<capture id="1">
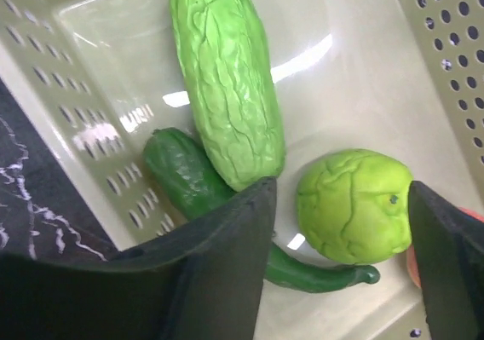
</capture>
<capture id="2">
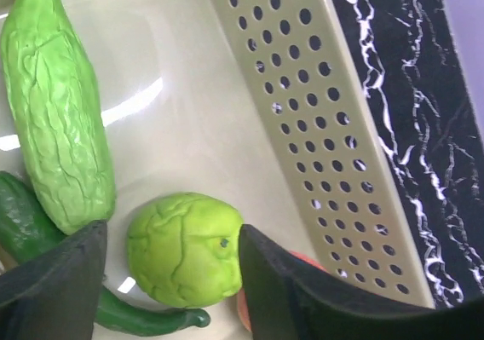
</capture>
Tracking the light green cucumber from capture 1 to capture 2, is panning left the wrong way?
no
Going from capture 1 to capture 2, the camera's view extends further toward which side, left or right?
right
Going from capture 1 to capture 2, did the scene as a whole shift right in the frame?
no
